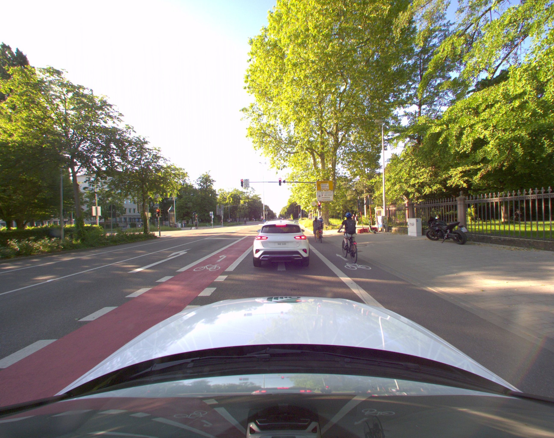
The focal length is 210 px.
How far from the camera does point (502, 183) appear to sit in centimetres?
2143

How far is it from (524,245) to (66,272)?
49.9 feet

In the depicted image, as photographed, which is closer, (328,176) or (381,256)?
(381,256)

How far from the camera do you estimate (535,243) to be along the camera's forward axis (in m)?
6.77

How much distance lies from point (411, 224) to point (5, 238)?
26997 mm

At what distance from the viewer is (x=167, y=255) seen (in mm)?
9101

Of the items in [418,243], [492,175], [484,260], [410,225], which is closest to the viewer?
[484,260]

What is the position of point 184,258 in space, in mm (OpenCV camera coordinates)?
(-3917, 1635, 8382)

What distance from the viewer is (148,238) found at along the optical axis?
20079 mm

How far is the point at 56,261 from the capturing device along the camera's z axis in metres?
9.26

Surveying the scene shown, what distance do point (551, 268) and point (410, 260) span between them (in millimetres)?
2908

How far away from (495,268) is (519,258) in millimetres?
1388

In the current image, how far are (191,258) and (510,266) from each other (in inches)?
390

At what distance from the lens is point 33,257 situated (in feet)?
35.1

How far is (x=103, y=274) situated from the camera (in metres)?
6.11

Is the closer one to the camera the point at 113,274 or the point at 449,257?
the point at 113,274

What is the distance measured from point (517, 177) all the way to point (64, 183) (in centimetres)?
4157

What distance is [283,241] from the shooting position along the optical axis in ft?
20.4

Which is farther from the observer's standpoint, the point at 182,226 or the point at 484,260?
the point at 182,226

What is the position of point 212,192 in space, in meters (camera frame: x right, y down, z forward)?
(-21.52, -7.95, 65.57)

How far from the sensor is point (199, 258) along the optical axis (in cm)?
832

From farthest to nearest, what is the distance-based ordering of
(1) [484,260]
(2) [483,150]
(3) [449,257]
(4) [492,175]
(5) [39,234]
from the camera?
(4) [492,175] > (5) [39,234] > (2) [483,150] > (3) [449,257] > (1) [484,260]

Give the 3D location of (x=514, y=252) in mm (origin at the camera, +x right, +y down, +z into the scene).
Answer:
(7335, 1082, 6511)
